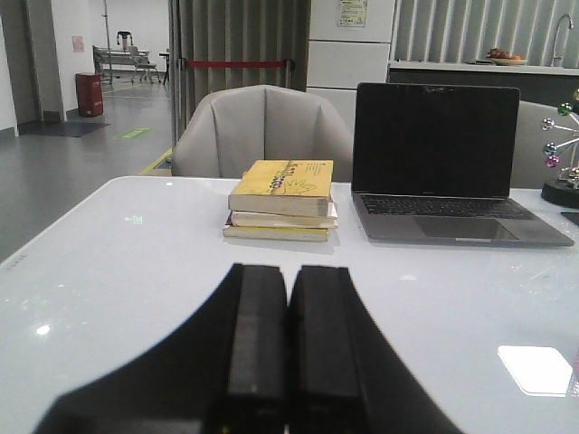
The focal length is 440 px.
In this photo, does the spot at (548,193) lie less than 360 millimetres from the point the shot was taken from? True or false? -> false
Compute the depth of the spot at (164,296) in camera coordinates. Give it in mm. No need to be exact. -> 498
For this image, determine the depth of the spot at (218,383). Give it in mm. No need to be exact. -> 68
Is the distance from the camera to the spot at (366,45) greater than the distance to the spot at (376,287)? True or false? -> true
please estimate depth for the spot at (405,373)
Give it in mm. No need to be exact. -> 76
